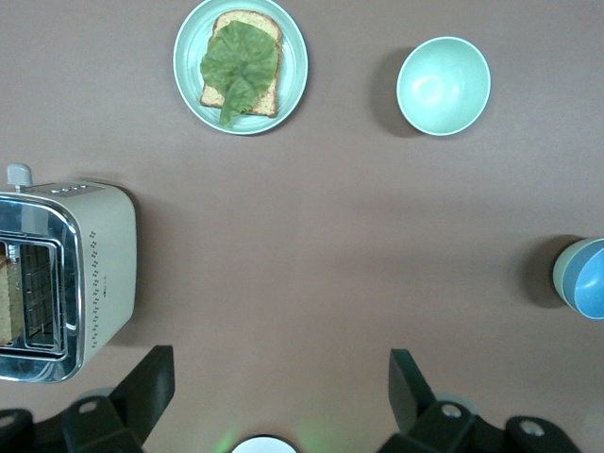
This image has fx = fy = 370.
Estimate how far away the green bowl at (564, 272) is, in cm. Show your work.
Real span ≈ 11.1 cm
Opposite edges: (578, 242), (578, 310)
Apparent span = 310 - 242 = 68 px
Depth = focal length · real span / apparent span = 370 · 11.1 / 68 = 60.4 cm
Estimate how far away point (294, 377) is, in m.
0.69
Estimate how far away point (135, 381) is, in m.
0.12
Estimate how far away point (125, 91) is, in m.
0.57
